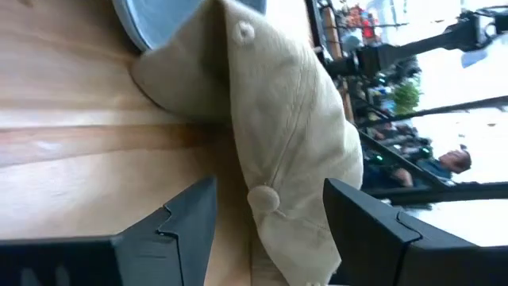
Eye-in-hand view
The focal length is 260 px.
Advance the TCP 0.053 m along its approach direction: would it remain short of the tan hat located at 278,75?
No.
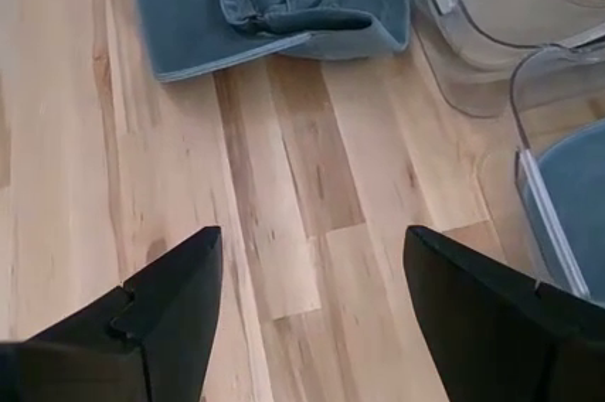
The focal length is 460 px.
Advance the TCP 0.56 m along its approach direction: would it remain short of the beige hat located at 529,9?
No.
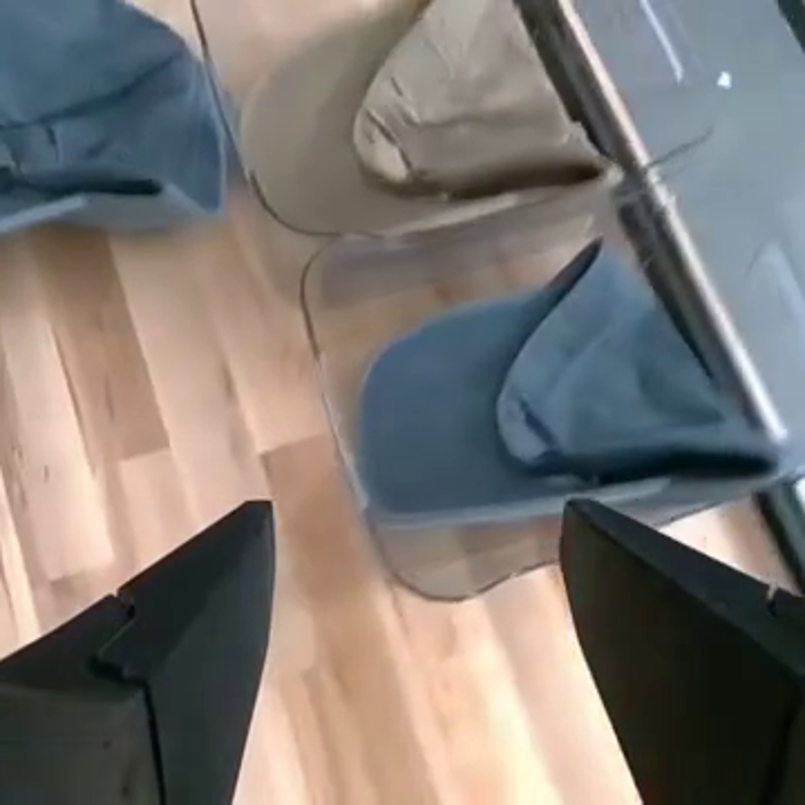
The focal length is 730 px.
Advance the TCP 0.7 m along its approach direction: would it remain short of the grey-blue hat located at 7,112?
No.
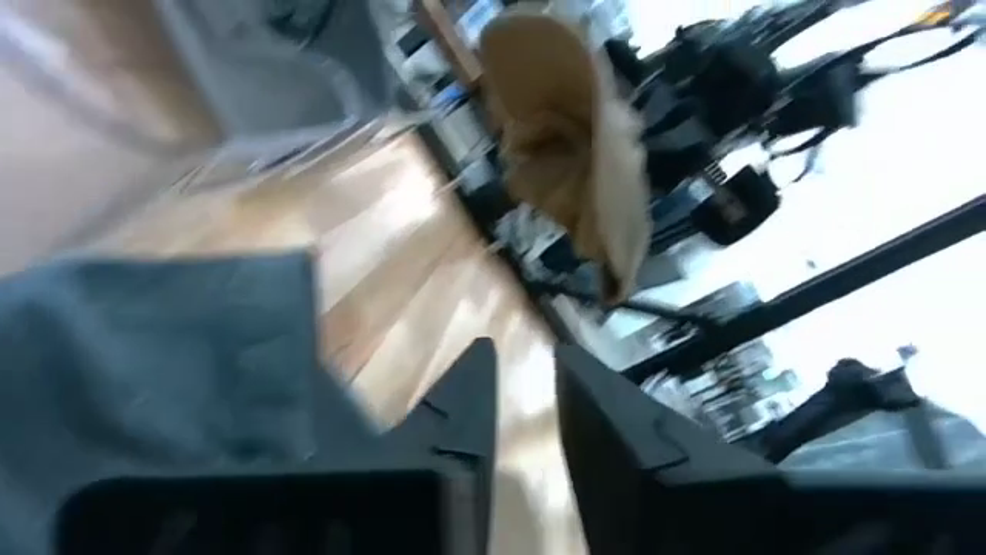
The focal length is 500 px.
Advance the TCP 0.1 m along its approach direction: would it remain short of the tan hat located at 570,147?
Yes.
